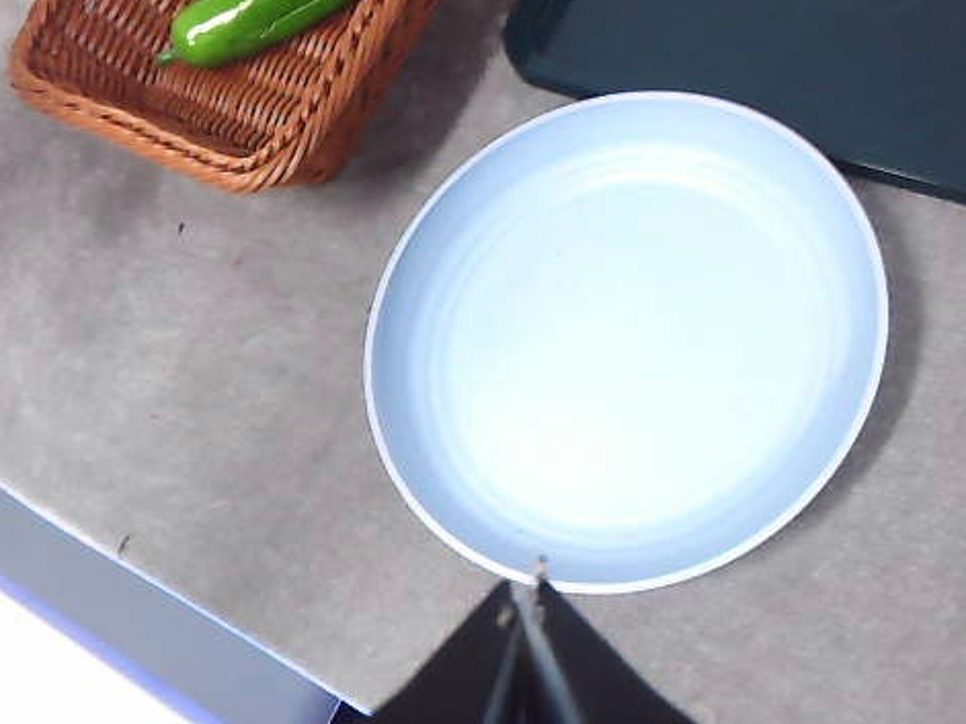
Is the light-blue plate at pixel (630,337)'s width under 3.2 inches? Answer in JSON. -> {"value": false}
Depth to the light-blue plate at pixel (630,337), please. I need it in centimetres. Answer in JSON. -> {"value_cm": 37.0}
